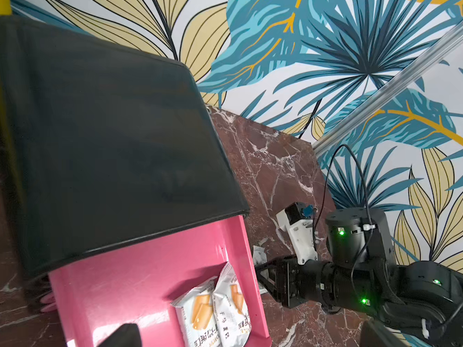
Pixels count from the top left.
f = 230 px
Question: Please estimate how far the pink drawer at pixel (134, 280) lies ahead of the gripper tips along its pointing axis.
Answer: 9.4 centimeters

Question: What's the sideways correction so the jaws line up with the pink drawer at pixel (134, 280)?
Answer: left: 10.3 centimeters

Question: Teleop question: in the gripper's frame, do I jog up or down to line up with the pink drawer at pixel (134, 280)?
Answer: down

